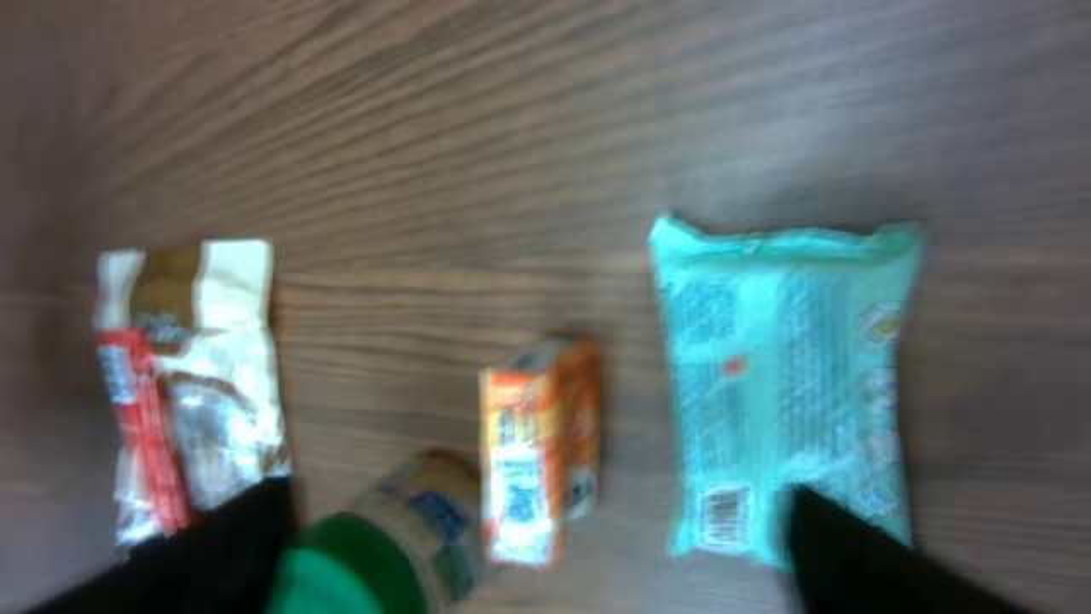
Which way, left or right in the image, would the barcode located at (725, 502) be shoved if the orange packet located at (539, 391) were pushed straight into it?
Right

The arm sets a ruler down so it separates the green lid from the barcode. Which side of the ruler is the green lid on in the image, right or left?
Left

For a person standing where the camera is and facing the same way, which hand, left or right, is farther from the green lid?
Right

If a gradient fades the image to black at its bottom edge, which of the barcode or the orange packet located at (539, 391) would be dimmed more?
The barcode

